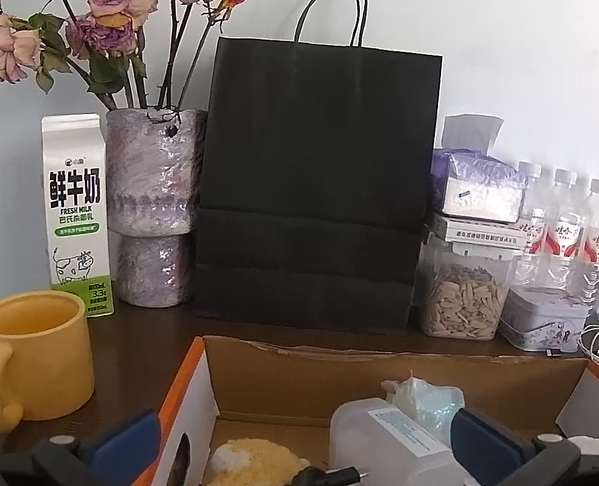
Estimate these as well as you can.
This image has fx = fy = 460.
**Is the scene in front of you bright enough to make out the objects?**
Yes, the light is good enough to make out the objects clearly.

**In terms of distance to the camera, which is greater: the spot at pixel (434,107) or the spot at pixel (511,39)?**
The spot at pixel (511,39), by depth.

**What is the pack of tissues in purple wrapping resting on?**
It is resting on a small white box, on top of a clear container.

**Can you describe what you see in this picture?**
I see a dark table against a pale wall, holding an open cardboard box, a yellow mug and various household items, with my gripper's fingers at the bottom edge.

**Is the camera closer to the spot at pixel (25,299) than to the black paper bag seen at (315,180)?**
Yes

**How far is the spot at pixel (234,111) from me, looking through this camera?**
About 491 mm.

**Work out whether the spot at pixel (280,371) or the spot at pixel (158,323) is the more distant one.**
The spot at pixel (158,323) is the more distant one.

